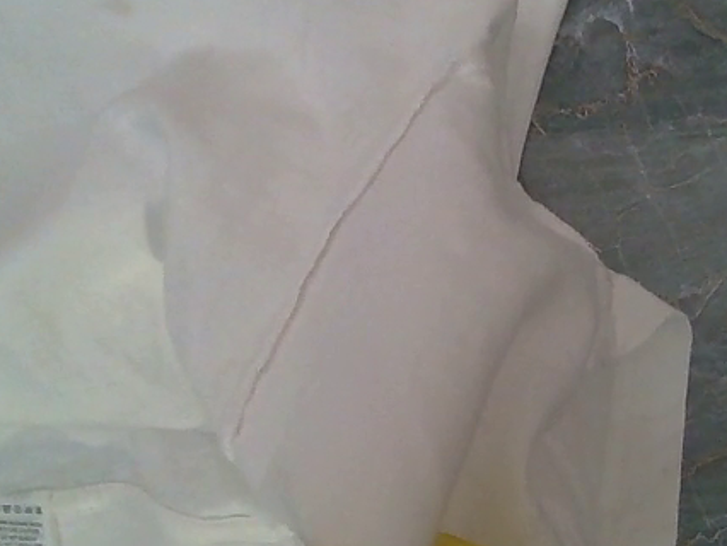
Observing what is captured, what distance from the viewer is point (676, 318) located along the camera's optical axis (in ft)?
0.637

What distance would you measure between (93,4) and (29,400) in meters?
0.131

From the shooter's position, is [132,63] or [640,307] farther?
[132,63]

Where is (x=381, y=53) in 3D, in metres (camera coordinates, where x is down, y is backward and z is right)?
(-0.061, -0.191, 0.005)

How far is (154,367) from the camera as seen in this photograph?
20.3 centimetres

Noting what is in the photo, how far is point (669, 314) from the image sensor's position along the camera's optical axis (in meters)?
0.195

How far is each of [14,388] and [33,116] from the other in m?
0.089

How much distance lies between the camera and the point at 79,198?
206 millimetres

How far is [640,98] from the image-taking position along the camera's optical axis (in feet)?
0.664

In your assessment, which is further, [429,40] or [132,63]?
[132,63]

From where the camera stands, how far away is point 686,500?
0.621ft

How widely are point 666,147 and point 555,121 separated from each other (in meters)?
0.035

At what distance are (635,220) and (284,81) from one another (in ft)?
0.372

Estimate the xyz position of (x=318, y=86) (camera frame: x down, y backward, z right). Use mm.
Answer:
(-53, -194, -13)

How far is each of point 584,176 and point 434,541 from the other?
0.151 m

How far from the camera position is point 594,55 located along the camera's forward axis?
20.7 cm

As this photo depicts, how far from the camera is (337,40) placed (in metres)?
0.198

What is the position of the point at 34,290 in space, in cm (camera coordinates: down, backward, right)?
(0.6, -20.7, -9.8)

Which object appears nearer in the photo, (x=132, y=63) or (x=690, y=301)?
(x=690, y=301)

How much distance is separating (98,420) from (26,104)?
0.108 metres

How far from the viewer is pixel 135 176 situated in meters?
0.199
